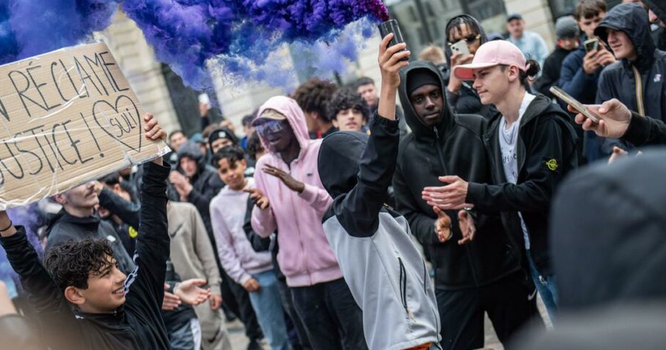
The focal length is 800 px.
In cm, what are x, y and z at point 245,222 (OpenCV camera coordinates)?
(-65, 35, 595)

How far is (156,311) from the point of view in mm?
3640

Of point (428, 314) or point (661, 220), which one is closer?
point (661, 220)

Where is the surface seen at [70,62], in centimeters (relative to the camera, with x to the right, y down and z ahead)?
(-123, -53, 374)

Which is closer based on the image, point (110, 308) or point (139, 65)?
point (110, 308)

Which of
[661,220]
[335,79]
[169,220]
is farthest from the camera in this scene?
[335,79]

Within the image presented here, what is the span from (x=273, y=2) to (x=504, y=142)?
1.50 meters

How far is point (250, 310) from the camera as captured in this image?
26.7 feet

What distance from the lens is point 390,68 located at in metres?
3.32

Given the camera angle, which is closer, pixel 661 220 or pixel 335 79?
pixel 661 220

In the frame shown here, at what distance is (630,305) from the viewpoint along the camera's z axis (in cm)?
110

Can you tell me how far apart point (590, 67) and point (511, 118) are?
237 centimetres

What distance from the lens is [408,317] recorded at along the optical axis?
3.53 metres

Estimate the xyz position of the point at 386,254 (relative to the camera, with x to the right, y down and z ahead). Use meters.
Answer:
(0.24, 0.36, 3.60)

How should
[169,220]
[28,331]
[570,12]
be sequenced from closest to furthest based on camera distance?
[28,331] → [169,220] → [570,12]

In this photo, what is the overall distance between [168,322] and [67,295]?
7.17 ft

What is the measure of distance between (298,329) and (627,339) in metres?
5.42

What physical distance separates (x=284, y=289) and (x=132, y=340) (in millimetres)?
2704

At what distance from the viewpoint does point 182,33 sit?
405 centimetres

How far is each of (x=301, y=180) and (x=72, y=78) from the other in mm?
1891

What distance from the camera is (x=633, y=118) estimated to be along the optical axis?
3.72 metres

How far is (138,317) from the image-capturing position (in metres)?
3.50

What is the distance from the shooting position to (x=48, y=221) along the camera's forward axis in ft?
17.2
